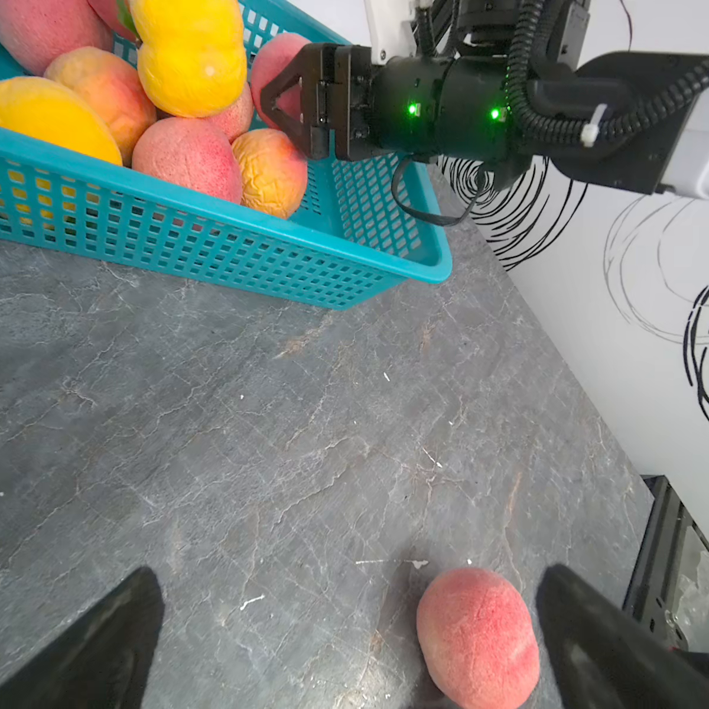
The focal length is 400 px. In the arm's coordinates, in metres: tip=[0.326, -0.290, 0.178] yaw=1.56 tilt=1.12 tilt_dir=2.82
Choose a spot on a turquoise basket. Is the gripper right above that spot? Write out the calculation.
Turquoise basket: at (153, 238)
Where the gripper would land: (183, 609)
Offset right in the image ≈ -0.069 m
Offset up in the image ≈ 0.186 m
Image right, in the arm's axes = (cos(yaw), sin(yaw)) = (cos(1.56), sin(1.56)) = (0.011, 1.000)
Image up, in the arm's axes = (-sin(yaw), cos(yaw)) = (-1.000, 0.011)
Move = offset right * image right + offset up * image up = -0.069 * (0.011, 1.000) + 0.186 * (-1.000, 0.011) = (-0.187, -0.067) m
Target = tip + move = (0.326, -0.290) + (-0.187, -0.067) = (0.139, -0.357) m
Distance to move = sqrt((-0.187)^2 + (-0.067)^2) = 0.199 m
Lined up (within 0.02 m)? 0.199 >= 0.02, so no
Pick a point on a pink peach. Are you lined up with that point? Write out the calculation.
Pink peach: at (277, 62)
Where the gripper would land: (183, 609)
Offset right in the image ≈ -0.026 m (measured in the arm's xy plane; from this camera angle, the point appears right of the landing spot)
Offset up in the image ≈ 0.350 m
Image right, in the arm's axes = (cos(yaw), sin(yaw)) = (cos(1.56), sin(1.56)) = (0.011, 1.000)
Image up, in the arm's axes = (-sin(yaw), cos(yaw)) = (-1.000, 0.011)
Move = offset right * image right + offset up * image up = -0.026 * (0.011, 1.000) + 0.350 * (-1.000, 0.011) = (-0.350, -0.022) m
Target = tip + move = (0.326, -0.290) + (-0.350, -0.022) = (-0.024, -0.312) m
Distance to move = sqrt((-0.350)^2 + (-0.022)^2) = 0.351 m
Lined up (within 0.02 m)? 0.351 >= 0.02, so no
